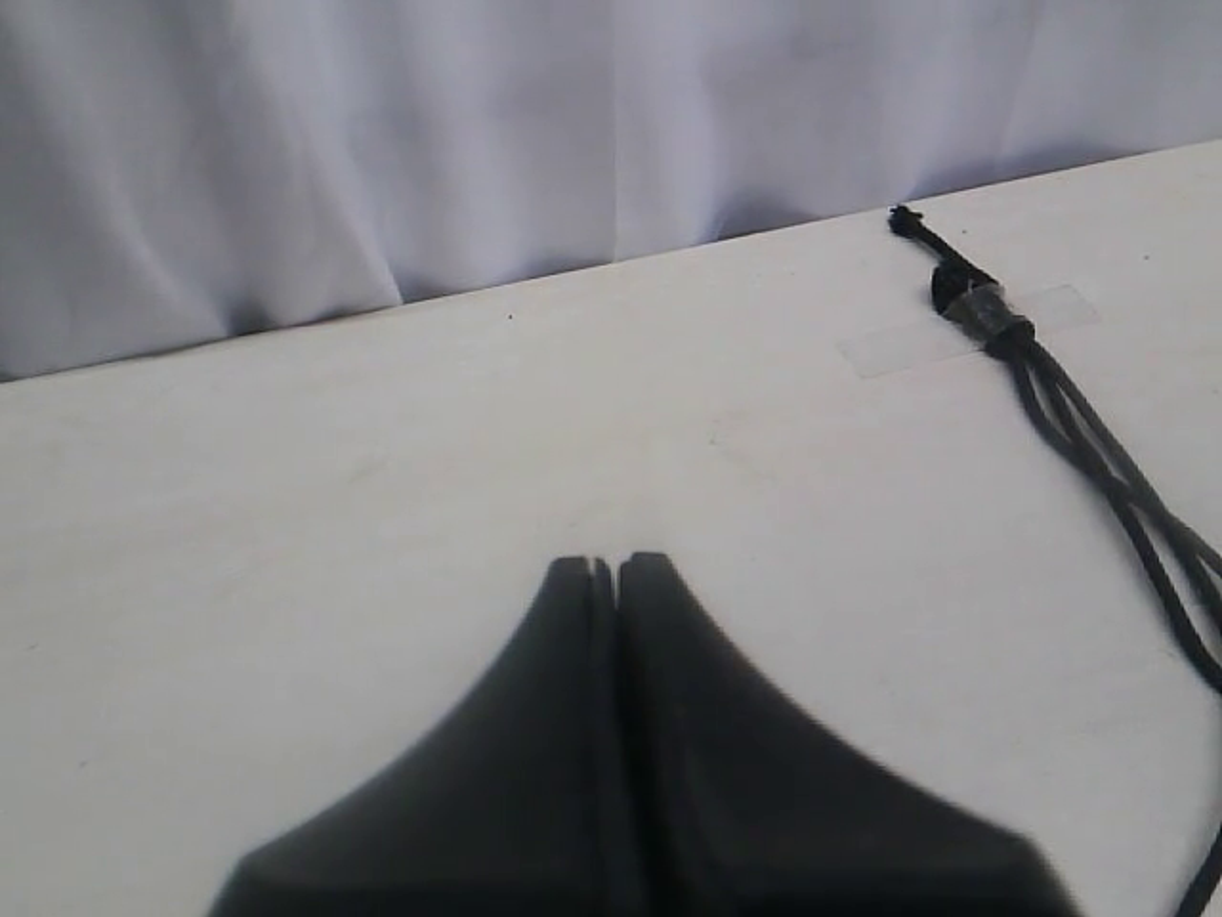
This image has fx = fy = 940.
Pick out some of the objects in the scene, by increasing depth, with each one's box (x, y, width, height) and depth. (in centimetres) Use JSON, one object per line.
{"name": "white curtain", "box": [0, 0, 1222, 376], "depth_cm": 45.6}
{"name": "black cord", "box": [890, 206, 332, 711], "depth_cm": 46.8}
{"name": "clear tape strip", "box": [836, 285, 264, 93], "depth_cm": 51.3}

